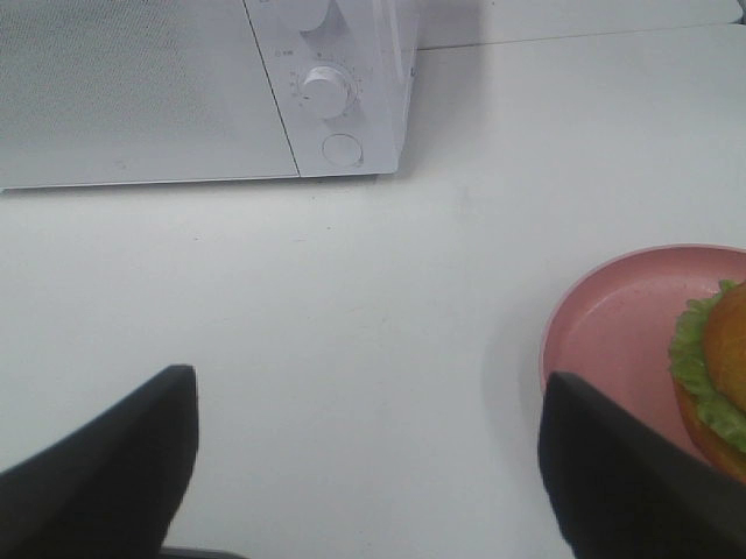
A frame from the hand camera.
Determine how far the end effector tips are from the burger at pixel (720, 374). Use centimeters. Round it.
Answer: 24 cm
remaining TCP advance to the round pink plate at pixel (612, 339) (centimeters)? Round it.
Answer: 23 cm
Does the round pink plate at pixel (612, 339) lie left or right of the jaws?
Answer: Right
